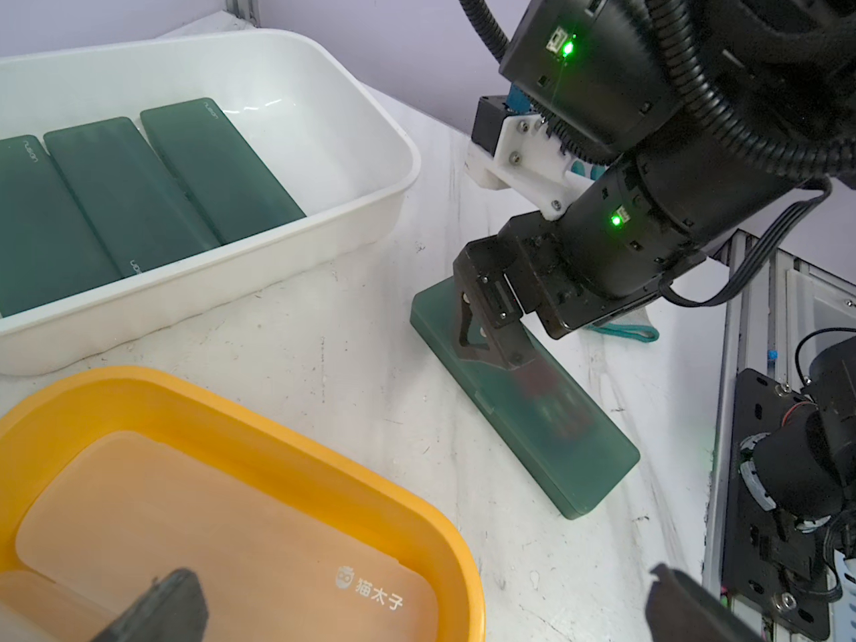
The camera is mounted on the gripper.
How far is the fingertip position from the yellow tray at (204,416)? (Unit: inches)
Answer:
Distance is 7.6 inches.
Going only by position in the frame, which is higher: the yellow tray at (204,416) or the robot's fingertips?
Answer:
The yellow tray at (204,416) is higher in the frame.
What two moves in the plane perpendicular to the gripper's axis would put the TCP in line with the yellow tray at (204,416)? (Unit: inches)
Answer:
You'd move 4.9 inches to the left and 2.2 inches down.
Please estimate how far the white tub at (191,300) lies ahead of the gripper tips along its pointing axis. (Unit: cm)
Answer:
It's 23.6 centimeters.
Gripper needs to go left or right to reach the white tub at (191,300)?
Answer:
I'm going with left.
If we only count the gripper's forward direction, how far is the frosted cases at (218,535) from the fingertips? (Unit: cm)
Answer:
About 11.0 centimeters, forward only.
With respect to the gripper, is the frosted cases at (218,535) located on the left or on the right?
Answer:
Left!
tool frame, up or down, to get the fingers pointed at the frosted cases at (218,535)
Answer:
Shift down.
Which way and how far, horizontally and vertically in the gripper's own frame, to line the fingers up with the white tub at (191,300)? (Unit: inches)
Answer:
The alignment correction needed for the white tub at (191,300) in the gripper's frame is 6.8 inches to the left and 1.3 inches down.
